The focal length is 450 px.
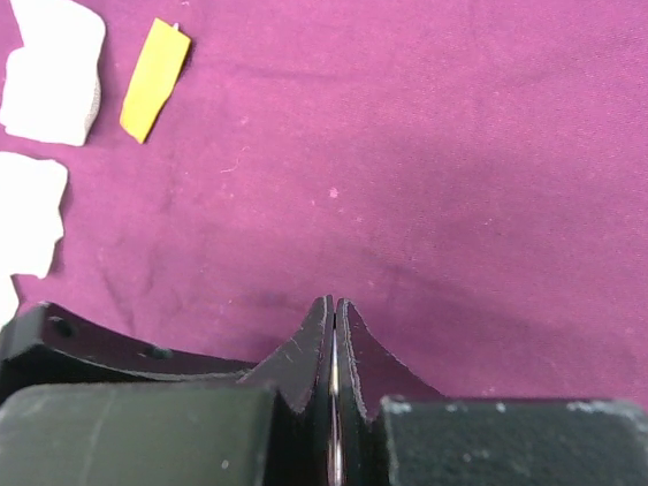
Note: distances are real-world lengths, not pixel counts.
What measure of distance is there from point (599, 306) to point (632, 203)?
0.04m

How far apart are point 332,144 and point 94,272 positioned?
158mm

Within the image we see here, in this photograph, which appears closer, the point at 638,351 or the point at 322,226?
the point at 638,351

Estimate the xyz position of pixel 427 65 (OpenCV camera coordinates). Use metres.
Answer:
(0.041, -0.070, 0.177)

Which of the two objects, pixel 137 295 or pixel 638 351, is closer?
pixel 638 351

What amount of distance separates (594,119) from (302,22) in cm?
12.3

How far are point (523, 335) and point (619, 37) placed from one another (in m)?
0.11

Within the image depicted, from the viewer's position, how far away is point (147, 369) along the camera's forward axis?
153mm

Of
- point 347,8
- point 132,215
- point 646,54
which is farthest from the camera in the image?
point 132,215

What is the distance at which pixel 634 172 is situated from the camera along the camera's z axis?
0.504ft

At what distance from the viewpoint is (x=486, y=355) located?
17.9 centimetres

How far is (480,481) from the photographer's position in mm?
29

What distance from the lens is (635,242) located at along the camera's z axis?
0.15 m

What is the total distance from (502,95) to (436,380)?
117 millimetres

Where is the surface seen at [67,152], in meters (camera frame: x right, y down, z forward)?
(-0.143, -0.050, 0.257)

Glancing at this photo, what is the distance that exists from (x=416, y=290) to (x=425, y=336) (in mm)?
20

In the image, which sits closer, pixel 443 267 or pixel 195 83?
pixel 443 267

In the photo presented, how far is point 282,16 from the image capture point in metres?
0.20

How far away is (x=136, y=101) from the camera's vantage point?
0.23 metres

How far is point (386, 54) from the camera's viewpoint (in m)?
0.18

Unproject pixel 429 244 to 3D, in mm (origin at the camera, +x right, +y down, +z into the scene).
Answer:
(43, 1, 184)

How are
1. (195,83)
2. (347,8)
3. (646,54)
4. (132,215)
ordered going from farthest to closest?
(132,215) > (195,83) > (347,8) > (646,54)

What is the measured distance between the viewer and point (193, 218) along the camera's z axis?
0.23 metres
